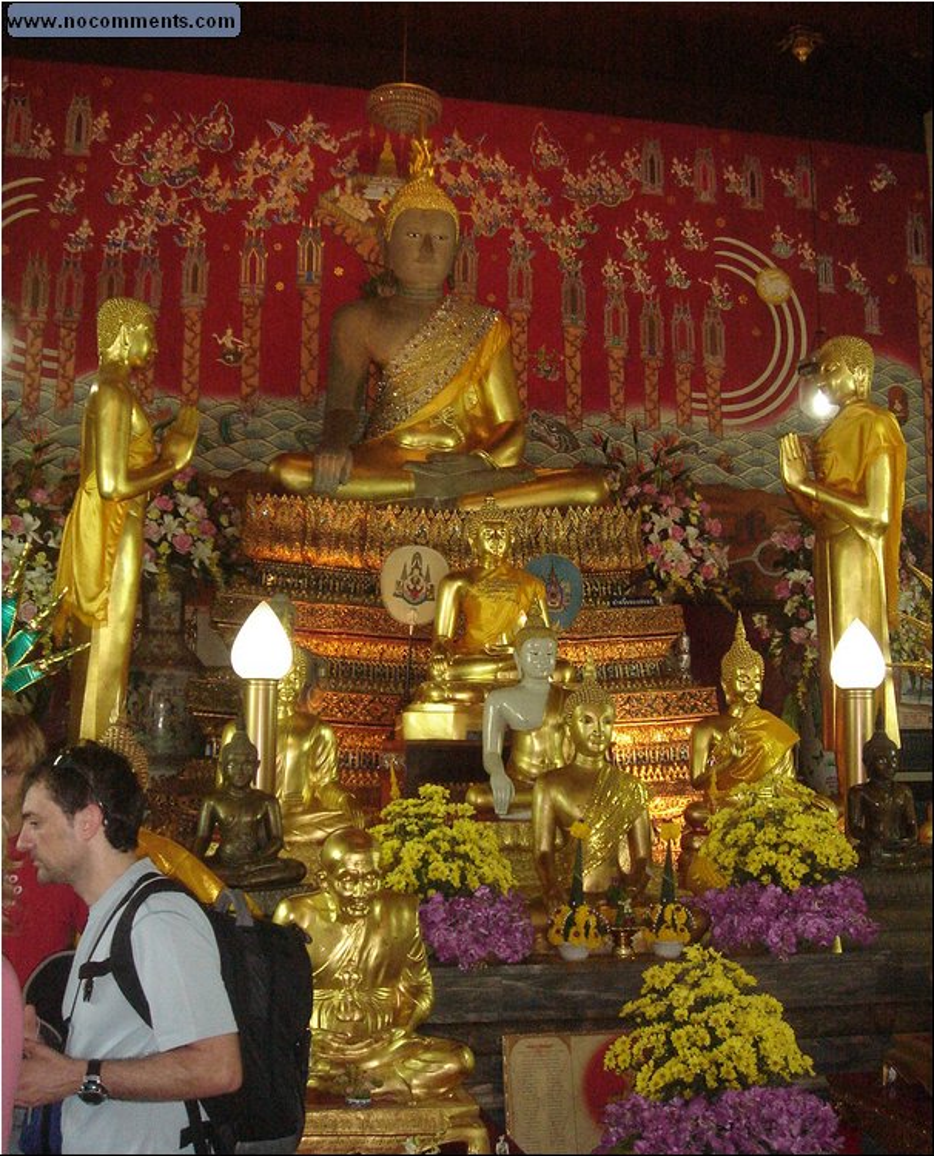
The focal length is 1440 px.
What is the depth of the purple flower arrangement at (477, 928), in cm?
360.2
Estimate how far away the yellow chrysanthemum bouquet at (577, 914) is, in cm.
372.1
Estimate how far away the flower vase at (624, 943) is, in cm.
375.8
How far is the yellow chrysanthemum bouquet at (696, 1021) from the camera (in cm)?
270.9
